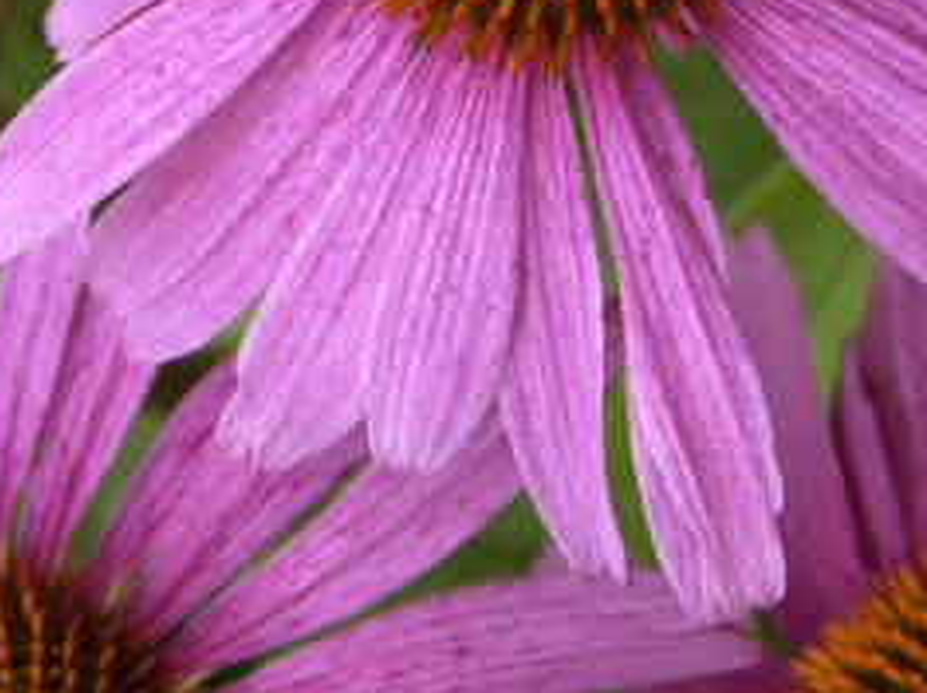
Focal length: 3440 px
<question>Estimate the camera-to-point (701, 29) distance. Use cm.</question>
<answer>22.0 cm.</answer>
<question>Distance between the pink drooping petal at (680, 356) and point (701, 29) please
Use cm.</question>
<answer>2.2 cm.</answer>
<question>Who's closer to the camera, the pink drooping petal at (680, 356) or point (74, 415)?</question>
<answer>The pink drooping petal at (680, 356).</answer>
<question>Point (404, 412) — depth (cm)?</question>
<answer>21.2 cm.</answer>
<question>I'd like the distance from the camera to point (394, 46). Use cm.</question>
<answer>22.3 cm.</answer>
